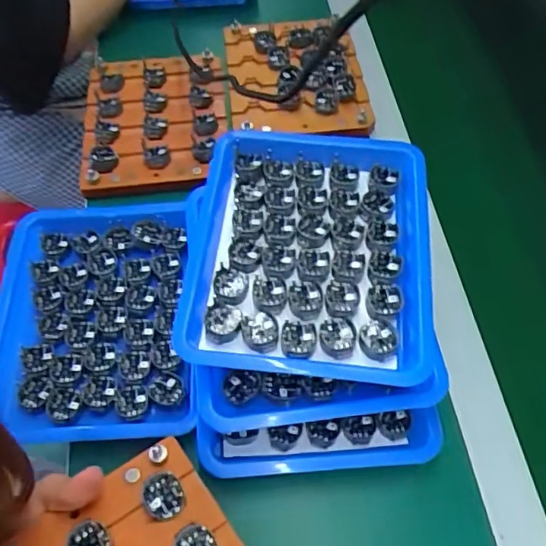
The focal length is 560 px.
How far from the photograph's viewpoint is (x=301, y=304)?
0.403 meters

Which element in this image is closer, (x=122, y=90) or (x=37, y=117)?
(x=122, y=90)

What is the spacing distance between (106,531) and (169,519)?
0.125 ft

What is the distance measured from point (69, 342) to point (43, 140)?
16.50 inches

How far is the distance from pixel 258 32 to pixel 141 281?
0.337 m

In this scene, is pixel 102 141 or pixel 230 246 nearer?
pixel 230 246

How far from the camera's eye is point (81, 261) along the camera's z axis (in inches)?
19.60

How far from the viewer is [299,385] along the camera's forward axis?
401 mm

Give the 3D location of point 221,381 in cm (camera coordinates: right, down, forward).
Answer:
(-3.7, 7.8, 40.3)

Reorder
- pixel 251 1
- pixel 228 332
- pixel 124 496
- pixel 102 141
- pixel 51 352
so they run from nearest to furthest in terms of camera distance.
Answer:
pixel 124 496
pixel 228 332
pixel 51 352
pixel 102 141
pixel 251 1

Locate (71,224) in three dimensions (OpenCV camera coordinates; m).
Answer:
(-0.184, -0.044, 0.511)

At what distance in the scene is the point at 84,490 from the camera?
0.339 metres

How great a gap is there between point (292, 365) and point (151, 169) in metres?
0.275

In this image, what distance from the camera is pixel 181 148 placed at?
56.1 centimetres

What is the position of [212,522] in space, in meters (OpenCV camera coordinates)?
(-0.037, 0.154, 0.345)

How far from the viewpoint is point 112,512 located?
349mm

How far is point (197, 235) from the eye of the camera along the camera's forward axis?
17.93 inches

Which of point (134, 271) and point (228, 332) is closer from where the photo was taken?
point (228, 332)

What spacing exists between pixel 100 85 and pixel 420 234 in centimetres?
38.6

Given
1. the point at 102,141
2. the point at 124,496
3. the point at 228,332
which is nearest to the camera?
the point at 124,496

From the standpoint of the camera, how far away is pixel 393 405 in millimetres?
377

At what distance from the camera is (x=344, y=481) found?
0.417m

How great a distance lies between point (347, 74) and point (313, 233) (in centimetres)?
25.0
